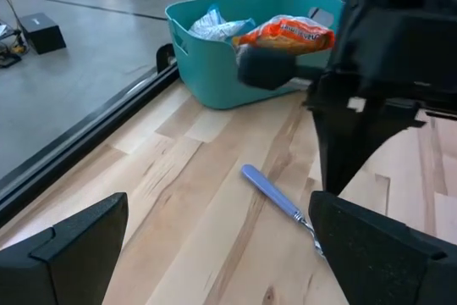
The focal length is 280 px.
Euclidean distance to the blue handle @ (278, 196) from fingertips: 21.3 centimetres.
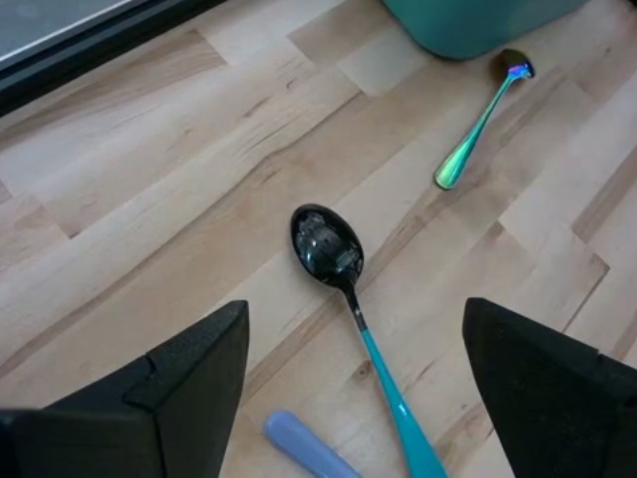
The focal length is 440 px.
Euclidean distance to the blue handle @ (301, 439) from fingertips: 16.3 centimetres.
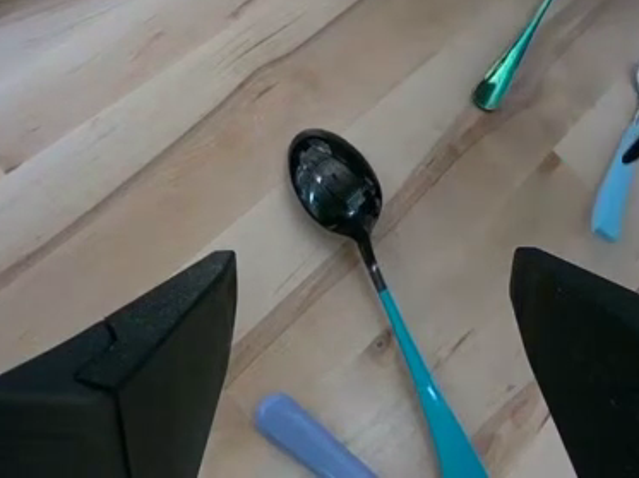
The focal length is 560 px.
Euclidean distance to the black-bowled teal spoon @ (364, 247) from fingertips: 16.3 centimetres.
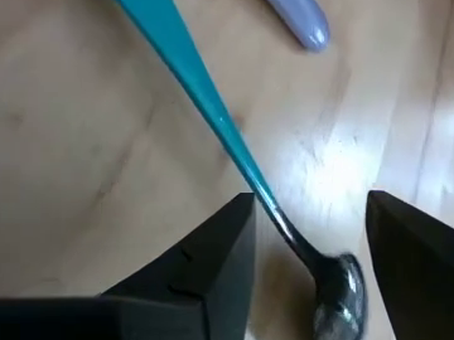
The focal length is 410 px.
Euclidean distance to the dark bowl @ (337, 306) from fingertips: 5.3 centimetres.
